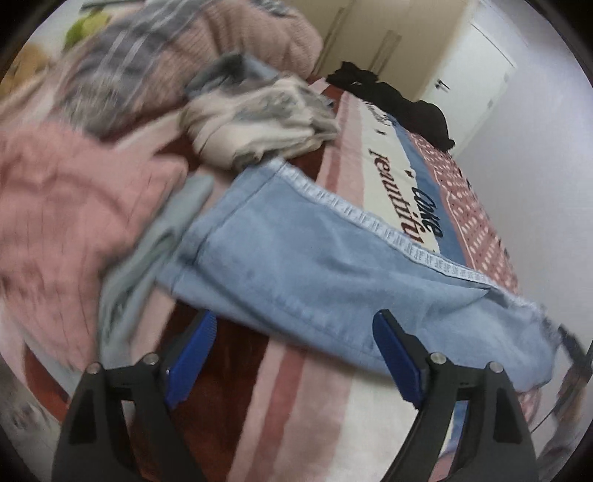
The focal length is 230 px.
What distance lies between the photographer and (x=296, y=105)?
28.8 cm

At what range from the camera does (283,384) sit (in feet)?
0.466

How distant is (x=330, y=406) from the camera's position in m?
0.141

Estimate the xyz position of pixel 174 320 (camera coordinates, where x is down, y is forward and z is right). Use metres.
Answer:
(0.051, 0.143, -0.088)

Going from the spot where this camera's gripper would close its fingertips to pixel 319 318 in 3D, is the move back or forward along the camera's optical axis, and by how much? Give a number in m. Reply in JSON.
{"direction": "forward", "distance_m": 0.029}

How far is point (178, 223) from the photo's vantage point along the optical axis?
17.2 centimetres

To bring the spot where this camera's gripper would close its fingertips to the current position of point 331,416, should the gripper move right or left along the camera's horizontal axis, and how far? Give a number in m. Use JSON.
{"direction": "right", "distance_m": 0.028}

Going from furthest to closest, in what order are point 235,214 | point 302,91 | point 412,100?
point 412,100
point 302,91
point 235,214

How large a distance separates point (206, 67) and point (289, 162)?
0.316m

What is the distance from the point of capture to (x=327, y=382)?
151 mm

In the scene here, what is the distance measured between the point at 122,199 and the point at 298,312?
152 mm

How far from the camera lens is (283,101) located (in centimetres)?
27.5

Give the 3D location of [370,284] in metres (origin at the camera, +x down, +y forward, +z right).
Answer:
(0.030, 0.188, 0.065)

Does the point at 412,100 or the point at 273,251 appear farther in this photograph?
the point at 412,100

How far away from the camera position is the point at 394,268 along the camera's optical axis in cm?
23.6

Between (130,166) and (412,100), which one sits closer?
(130,166)

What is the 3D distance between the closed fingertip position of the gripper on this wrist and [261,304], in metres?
0.034

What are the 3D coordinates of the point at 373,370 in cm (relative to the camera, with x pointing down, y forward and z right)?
(9.3, 15.1, 6.0)

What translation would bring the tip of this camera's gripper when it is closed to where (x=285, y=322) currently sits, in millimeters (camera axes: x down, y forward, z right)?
(16, 22, -6)

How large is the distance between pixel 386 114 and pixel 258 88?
789mm

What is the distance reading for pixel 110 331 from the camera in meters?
0.104

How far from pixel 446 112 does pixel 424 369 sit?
293.0 centimetres

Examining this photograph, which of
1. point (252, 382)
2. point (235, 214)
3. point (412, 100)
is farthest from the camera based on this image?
point (412, 100)

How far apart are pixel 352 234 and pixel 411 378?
0.174 m

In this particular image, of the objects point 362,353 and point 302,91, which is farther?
point 302,91

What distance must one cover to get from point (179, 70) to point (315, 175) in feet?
1.140

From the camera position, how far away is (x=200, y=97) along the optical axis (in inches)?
9.99
